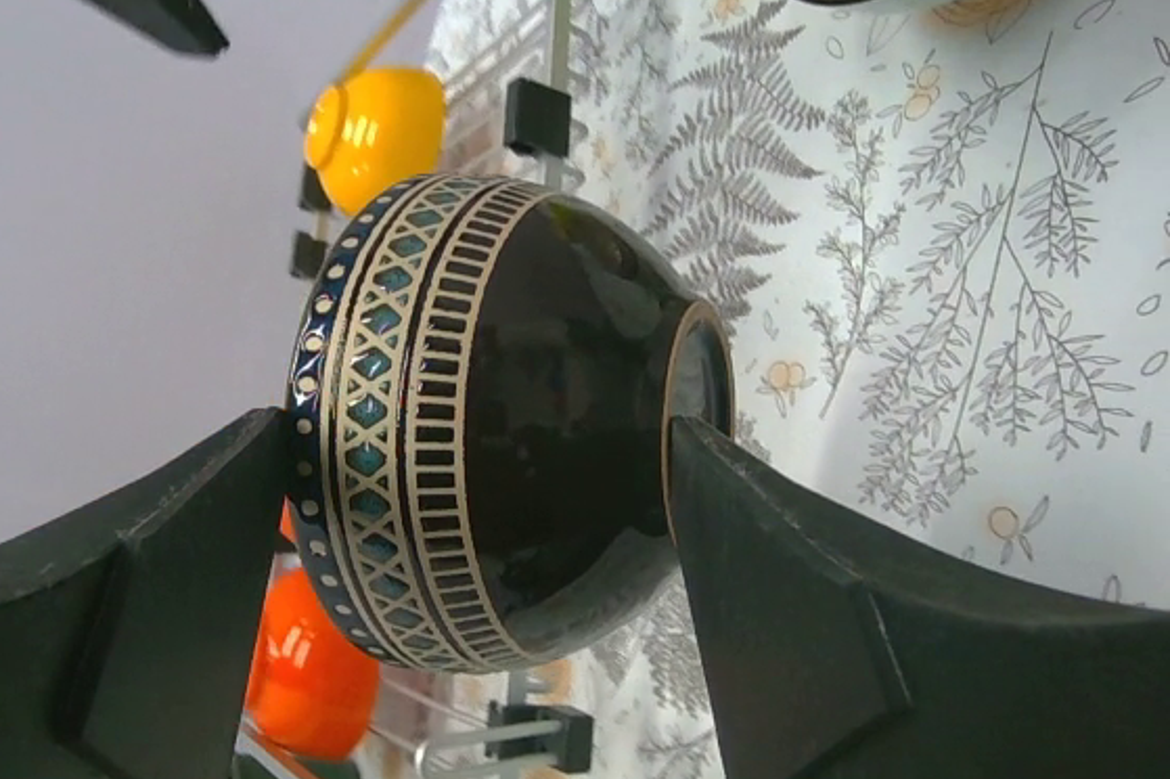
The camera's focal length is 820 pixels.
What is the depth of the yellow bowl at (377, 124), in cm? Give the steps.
True size ≈ 9.2 cm
Opposite edges: (313, 167), (442, 93)
Size in pixels = √((442 − 313)² + (167 − 93)²) = 149 px
Depth = focal length × true size / size in pixels = 820 × 9.2 / 149 = 50.6 cm
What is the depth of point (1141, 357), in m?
0.21
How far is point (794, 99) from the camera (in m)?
0.33
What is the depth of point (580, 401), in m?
0.14
